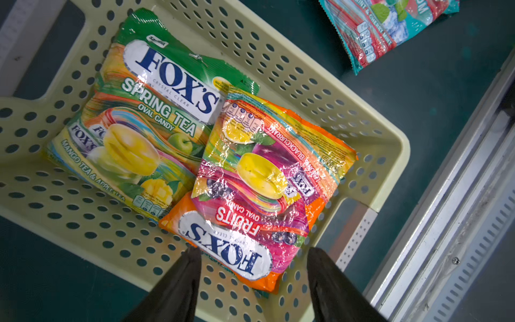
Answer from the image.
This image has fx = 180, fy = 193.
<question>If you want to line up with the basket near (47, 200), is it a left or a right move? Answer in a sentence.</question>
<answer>The side of the gripper that the basket near (47, 200) is on is the left.</answer>
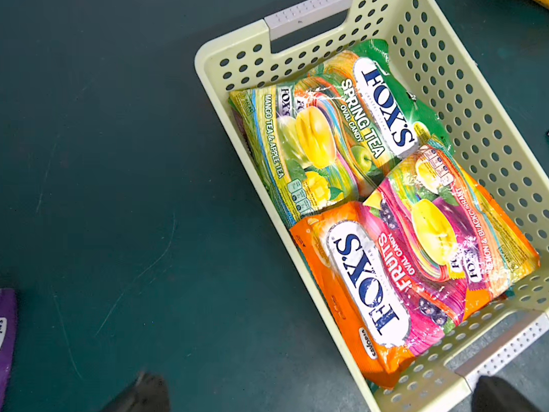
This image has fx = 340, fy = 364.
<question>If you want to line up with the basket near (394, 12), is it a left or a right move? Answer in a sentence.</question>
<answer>The side of the gripper that the basket near (394, 12) is on is the right.</answer>
